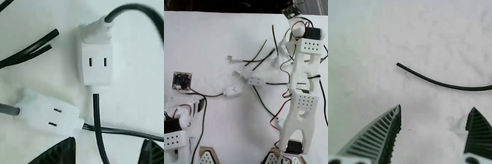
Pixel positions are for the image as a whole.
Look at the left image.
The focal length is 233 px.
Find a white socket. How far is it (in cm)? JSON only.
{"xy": [96, 57], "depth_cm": 19.4}
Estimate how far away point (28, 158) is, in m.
0.212
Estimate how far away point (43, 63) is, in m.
0.205
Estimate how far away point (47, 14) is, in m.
0.202
